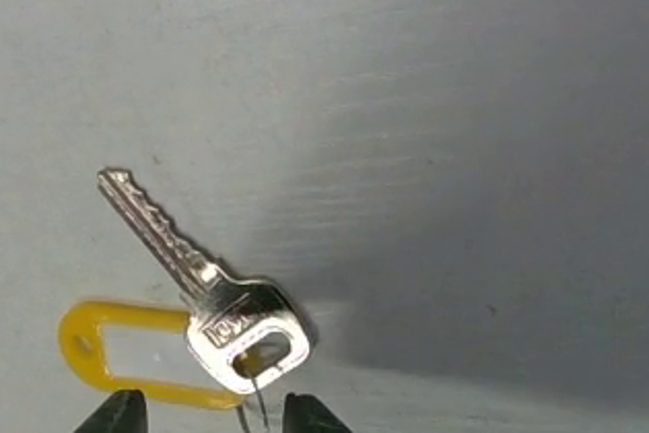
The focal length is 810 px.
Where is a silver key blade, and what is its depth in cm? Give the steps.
Position in the image: (188, 267)
Opposite edges: (110, 168), (207, 288)
Span in pixels = sqrt((207 - 110)^2 + (288 - 168)^2) = 154 px
True span: about 3.0 cm
Depth = focal length * true span / span in pixels = 810 * 3.0 / 154 = 15.8 cm
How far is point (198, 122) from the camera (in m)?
0.144
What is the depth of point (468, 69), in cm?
11.9
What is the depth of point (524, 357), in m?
0.140
